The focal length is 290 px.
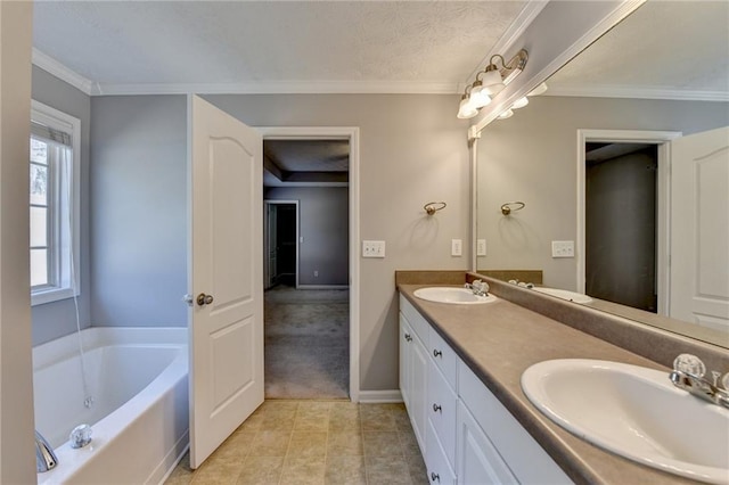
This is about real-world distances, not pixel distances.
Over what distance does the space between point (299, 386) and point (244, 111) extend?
2.18 metres

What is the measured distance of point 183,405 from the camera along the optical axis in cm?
164

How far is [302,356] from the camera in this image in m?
2.93

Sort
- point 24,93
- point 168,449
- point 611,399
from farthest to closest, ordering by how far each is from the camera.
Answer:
1. point 168,449
2. point 611,399
3. point 24,93

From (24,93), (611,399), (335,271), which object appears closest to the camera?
(24,93)

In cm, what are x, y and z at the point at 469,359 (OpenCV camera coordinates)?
(32, 36, 87)

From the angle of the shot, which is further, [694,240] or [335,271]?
[335,271]

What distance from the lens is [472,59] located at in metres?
1.79

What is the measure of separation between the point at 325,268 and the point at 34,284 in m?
4.91

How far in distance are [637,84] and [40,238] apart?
3.31 meters

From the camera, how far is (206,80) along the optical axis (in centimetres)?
206

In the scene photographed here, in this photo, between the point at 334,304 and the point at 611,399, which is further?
the point at 334,304

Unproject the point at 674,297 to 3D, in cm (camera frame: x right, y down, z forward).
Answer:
(96, 17, 89)

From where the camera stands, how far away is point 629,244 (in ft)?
3.43

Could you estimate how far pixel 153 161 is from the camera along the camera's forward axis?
2.16m

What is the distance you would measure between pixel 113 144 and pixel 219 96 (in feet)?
2.89

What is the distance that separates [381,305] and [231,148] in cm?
146

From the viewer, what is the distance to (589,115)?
1.20 meters

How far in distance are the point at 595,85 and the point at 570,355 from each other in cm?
106

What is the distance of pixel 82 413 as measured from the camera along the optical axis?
1836mm

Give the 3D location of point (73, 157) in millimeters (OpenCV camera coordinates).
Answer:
(-2073, -604, 2037)

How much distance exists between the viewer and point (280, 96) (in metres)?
2.11

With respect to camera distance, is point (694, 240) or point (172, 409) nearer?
point (694, 240)
